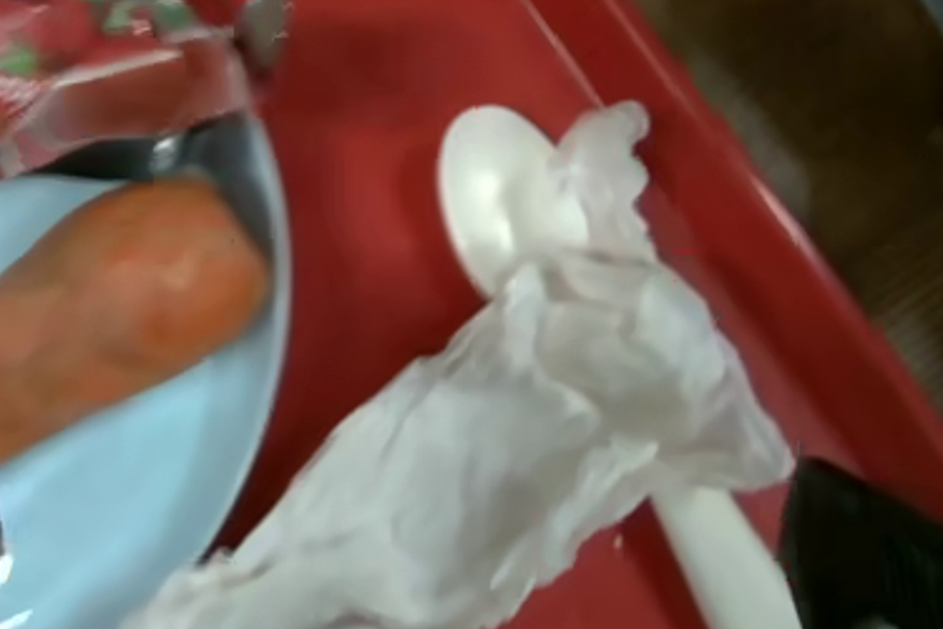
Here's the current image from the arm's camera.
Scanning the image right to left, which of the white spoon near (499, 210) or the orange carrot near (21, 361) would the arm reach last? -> the orange carrot
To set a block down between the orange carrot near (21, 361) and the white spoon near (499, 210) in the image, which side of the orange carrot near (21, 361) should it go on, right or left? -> right
